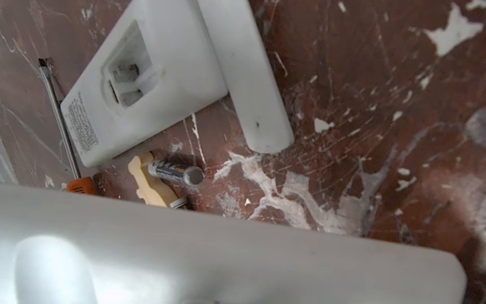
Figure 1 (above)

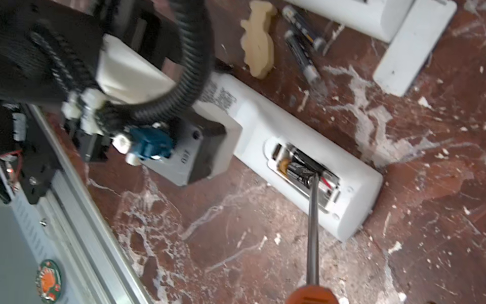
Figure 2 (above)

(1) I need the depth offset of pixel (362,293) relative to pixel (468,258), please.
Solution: That's about 40 mm.
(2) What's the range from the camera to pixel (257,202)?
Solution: It's roughly 280 mm from the lens.
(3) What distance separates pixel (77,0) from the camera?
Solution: About 462 mm from the camera.
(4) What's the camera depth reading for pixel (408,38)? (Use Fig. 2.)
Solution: Depth: 203 mm.
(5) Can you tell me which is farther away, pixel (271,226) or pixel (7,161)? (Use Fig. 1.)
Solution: Pixel (7,161) is more distant.
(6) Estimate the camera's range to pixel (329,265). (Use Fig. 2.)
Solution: It's 238 mm away.
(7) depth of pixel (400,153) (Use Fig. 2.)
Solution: That's 210 mm.
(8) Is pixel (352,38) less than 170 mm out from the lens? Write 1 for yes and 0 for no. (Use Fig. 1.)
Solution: 1
